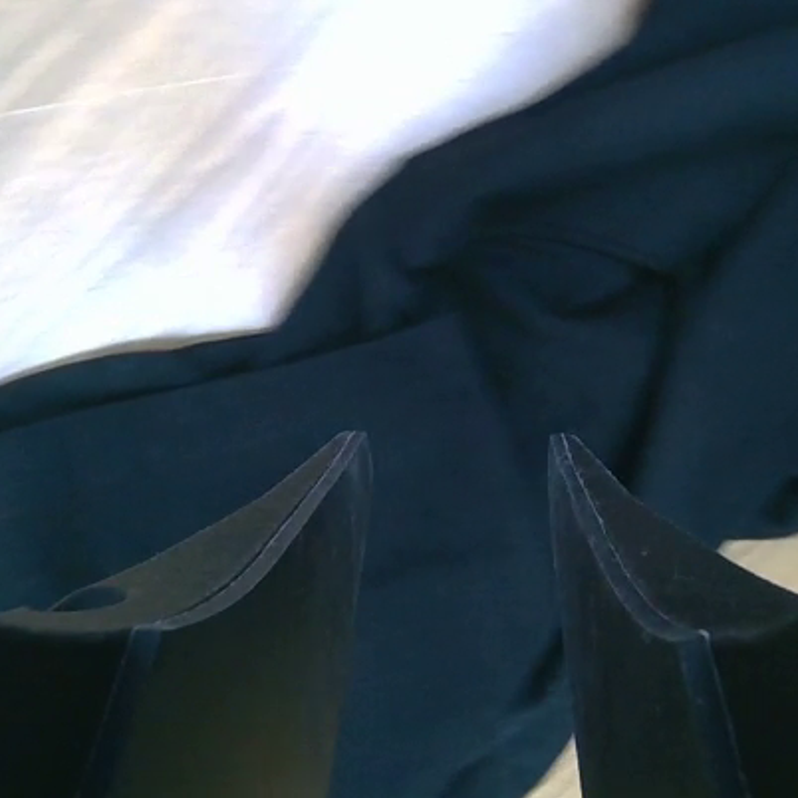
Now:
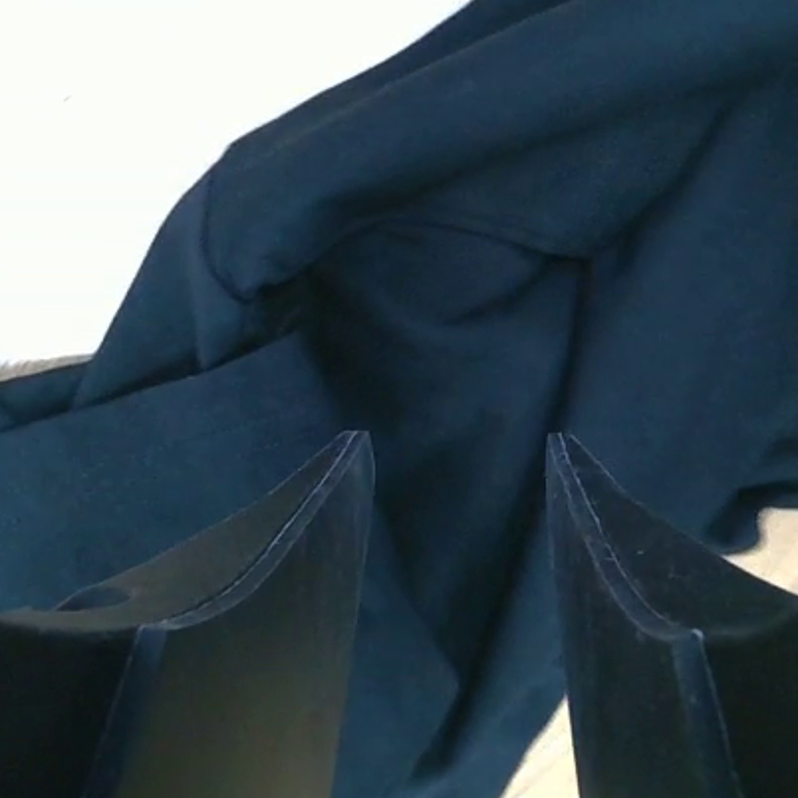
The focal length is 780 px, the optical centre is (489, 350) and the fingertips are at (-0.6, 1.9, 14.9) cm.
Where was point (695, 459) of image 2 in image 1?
[759, 445]
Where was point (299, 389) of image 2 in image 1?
[445, 359]
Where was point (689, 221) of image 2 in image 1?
[760, 250]
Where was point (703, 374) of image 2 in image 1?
[768, 375]
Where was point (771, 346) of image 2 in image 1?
out of view
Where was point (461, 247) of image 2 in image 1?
[575, 257]
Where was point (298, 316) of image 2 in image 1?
[454, 298]
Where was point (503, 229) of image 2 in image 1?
[608, 245]
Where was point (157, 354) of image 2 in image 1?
[329, 326]
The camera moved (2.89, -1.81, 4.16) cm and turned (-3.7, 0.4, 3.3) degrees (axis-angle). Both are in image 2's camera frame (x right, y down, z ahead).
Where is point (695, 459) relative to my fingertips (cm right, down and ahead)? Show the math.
Match in image 1: (759, 445)
Lens distortion: small
Without the rotation = (759, 445) rotated by (3.7, -0.4, -3.3) degrees = (755, 379)
Shift in y = 379 - 459 = -80 px
Pixels from centre = 379 - 350 = 29 px
Depth = (focal length · move down - pixels from centre · move ahead) / shift = (780 · (-1.81) - 29 · 4.16) / (-80) = (-1411.8 - 120.64) / (-80) = -1532.44 / (-80) = 19.2 cm
Right of the camera = (x - centre x) · depth / focal length = (695 - 489) · 19.2 / 780 = 5.1 cm
Down from the camera = (y - centre y) · depth / focal length = (459 - 350) · 19.2 / 780 = 2.7 cm
Offset = (right, down, depth) - fingertips = (5.1, 2.7, 19.2) - (-0.6, 1.9, 14.9) = (5.7, 0.8, 4.3) cm
Between the fingers? no
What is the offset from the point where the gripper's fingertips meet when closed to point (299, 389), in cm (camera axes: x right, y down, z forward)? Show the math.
Match in image 1: (445, 359)
Lens distortion: small
Without the rotation = (445, 359) rotated by (3.7, -0.4, -3.3) degrees = (439, 311)
Shift in x = 439 - 299 = 140 px
Pixels from centre = 439 - 489 = -50 px
Depth = (focal length · move right - pixels from centre · move ahead) / shift = (780 · 2.89 - (-50) · 4.16) / 140 = (2254.2 - (-208)) / 140 = 2462.2 / 140 = 17.6 cm
Right of the camera = (x - centre x) · depth / focal length = (299 - 489) · 17.6 / 780 = -4.3 cm
Down from the camera = (y - centre y) · depth / focal length = (389 - 350) · 17.6 / 780 = 0.9 cm
Offset = (right, down, depth) - fingertips = (-4.3, 0.9, 17.6) - (-0.6, 1.9, 14.9) = (-3.7, -1.0, 2.7) cm
Between the fingers? no
